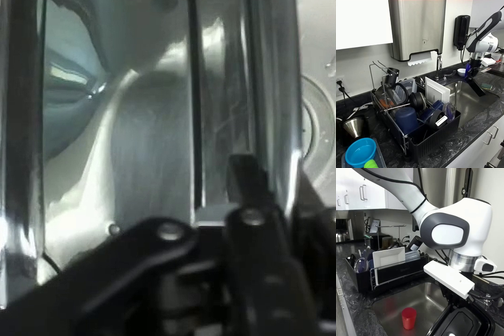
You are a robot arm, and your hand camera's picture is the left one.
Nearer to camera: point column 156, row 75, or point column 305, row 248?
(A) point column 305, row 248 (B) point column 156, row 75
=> A
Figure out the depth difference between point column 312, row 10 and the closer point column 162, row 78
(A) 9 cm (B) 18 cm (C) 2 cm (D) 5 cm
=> B
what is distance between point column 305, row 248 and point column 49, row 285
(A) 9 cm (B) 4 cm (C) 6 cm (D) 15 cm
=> C
